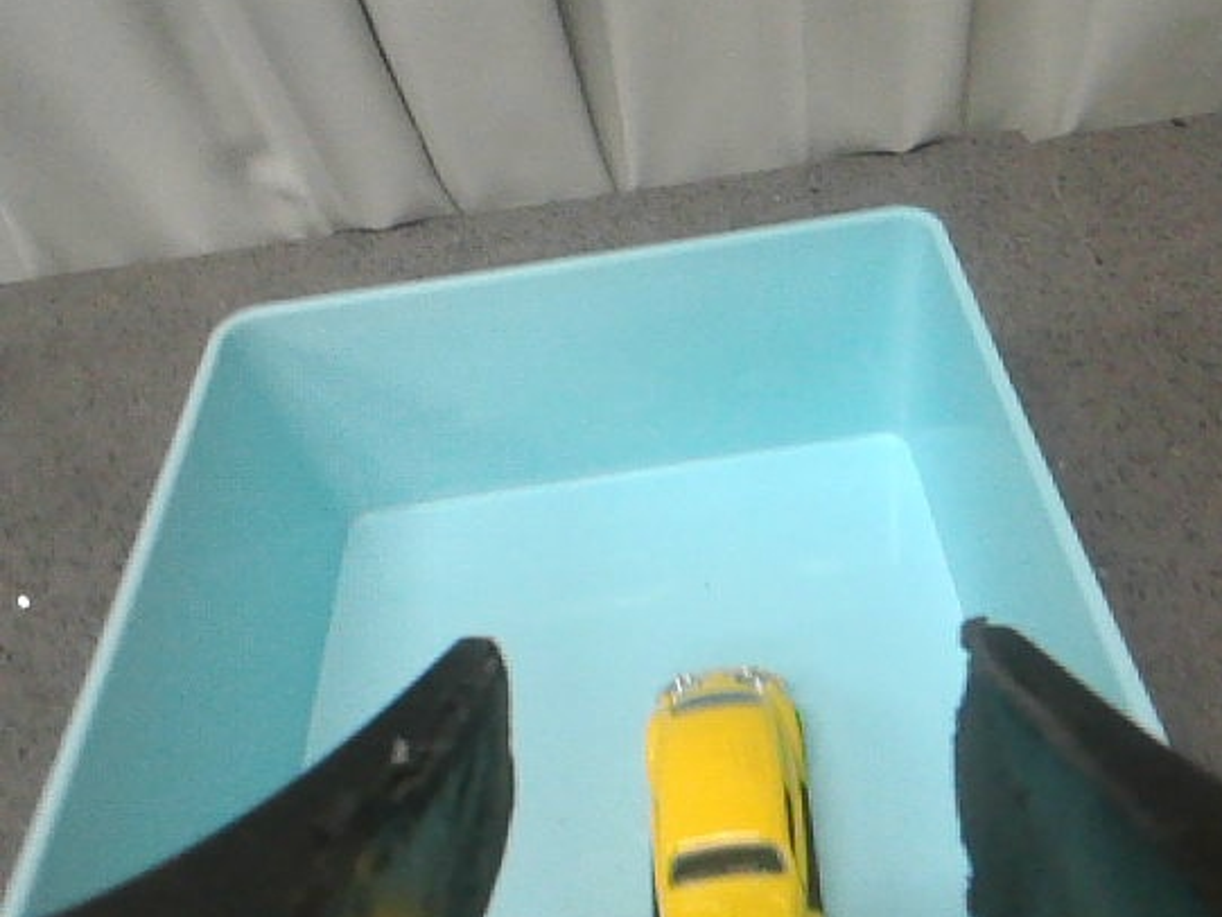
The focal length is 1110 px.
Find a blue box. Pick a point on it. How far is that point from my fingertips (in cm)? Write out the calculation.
Where the fingertips would meet: pixel (720, 763), depth ≈ 11.6 cm
Blue box: pixel (649, 464), depth ≈ 43.0 cm
Forward = object depth - fingertip depth = 43.0 - 11.6 = 31.4 cm
Right of the fingertips ≈ -2.8 cm
Down from the fingertips ≈ -2.7 cm
Distance = √(forward² + right² + down²) = √(31.4² + (-2.8)² + (-2.7)²) = 31.6 cm
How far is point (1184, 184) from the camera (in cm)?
52.9
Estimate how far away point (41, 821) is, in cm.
24.3
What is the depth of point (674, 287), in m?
0.369
